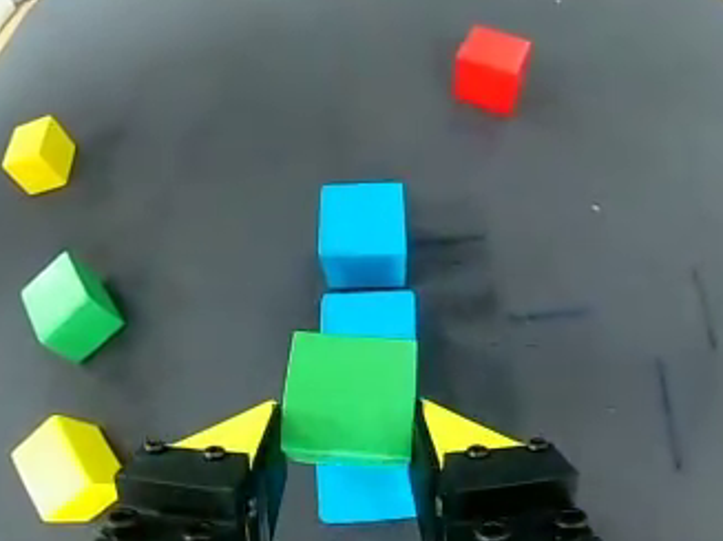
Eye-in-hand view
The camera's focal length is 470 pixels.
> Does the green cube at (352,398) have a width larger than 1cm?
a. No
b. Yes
b. Yes
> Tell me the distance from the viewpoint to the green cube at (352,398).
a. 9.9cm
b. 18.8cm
a. 9.9cm
